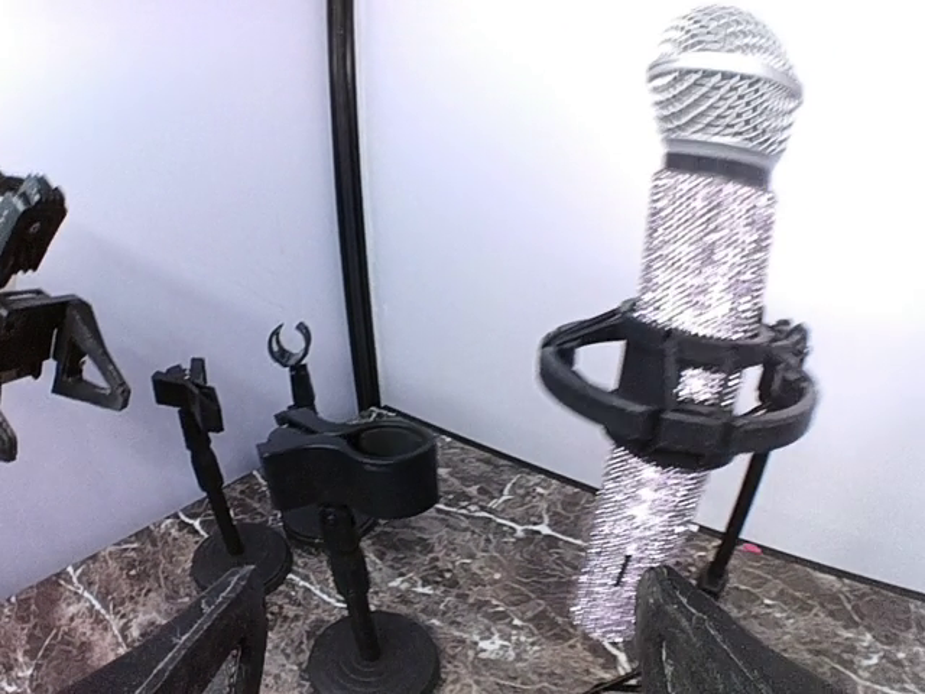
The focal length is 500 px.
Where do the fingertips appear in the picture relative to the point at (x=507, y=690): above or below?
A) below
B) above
B
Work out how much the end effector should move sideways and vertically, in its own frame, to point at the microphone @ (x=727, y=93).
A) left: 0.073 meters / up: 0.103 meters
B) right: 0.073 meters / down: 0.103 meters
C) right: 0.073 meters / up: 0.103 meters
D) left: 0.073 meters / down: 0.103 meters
C
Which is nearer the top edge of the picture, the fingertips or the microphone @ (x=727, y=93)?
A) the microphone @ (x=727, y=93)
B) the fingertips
A
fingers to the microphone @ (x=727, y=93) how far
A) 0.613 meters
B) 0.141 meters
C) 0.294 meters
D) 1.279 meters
B
